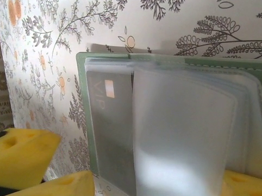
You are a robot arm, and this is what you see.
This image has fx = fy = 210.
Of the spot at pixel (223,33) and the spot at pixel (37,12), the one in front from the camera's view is the spot at pixel (223,33).
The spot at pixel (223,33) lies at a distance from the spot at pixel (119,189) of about 5 in.
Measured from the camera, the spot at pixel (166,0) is 4 in away.
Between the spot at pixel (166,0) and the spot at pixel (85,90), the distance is 3 in.
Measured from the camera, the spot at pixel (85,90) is 6 in away.
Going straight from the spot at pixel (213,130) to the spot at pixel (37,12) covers 10 in.
